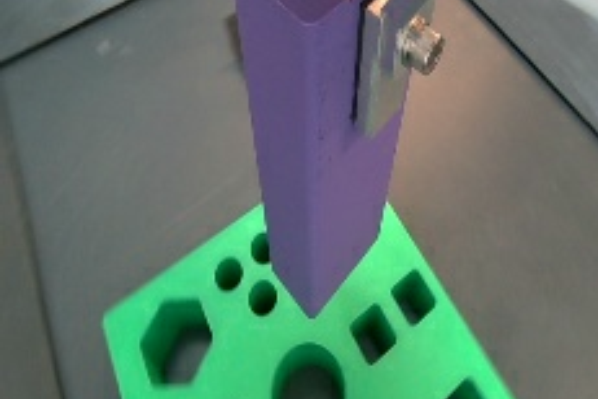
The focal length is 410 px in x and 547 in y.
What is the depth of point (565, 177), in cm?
41.5
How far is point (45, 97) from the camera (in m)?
0.460
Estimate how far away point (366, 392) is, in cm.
28.3
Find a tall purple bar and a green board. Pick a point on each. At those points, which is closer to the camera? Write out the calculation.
Tall purple bar: at (317, 117), depth: about 13.0 cm
Green board: at (392, 389), depth: about 28.4 cm
Compare the depths: 13.0 < 28.4
Closer to the camera: tall purple bar
